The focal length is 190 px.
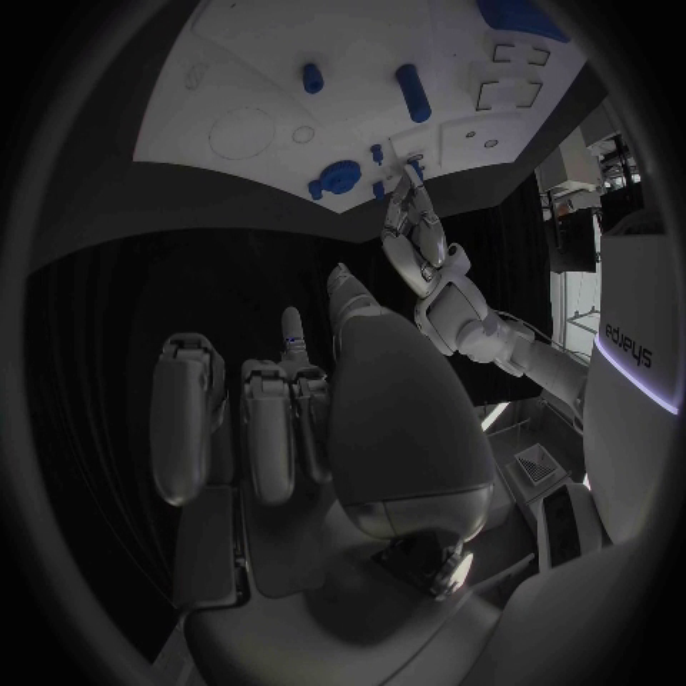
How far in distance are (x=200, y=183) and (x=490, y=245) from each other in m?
1.642

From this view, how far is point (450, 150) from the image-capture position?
201 millimetres

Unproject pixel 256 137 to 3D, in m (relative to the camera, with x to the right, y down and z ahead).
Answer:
(-0.079, -0.157, 0.134)

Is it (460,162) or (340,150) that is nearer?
(340,150)

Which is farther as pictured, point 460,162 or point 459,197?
point 459,197

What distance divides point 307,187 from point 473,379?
4.723ft

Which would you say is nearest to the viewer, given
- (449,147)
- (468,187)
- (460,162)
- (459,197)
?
(449,147)

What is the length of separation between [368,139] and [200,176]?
0.645ft

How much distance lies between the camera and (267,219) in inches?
12.97

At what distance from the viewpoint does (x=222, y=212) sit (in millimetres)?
238

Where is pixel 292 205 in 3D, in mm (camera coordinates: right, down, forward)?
(-84, -198, 308)

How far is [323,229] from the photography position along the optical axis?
0.511 metres

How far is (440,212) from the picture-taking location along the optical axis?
556 mm

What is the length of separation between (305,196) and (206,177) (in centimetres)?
16.8

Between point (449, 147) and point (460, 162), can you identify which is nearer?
point (449, 147)

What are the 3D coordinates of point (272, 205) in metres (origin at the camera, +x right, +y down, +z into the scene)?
(-0.113, -0.186, 0.283)

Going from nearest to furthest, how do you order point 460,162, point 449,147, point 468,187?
1. point 449,147
2. point 460,162
3. point 468,187

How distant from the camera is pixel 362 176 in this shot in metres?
0.270

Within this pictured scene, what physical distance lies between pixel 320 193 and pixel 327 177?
31 millimetres

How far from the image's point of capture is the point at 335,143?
0.591 feet

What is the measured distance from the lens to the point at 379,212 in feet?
1.572

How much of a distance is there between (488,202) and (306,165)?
624 mm

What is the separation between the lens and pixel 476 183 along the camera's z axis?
327mm
